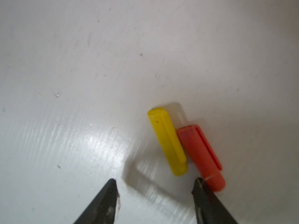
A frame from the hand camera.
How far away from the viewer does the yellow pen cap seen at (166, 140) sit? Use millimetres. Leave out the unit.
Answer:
89
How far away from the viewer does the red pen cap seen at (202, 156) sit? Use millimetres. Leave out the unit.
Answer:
86
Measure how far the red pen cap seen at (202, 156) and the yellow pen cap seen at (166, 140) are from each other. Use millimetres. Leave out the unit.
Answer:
23
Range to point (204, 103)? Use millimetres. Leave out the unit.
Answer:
89
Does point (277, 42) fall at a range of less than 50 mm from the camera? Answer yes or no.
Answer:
no
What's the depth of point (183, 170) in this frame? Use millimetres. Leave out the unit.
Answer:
91
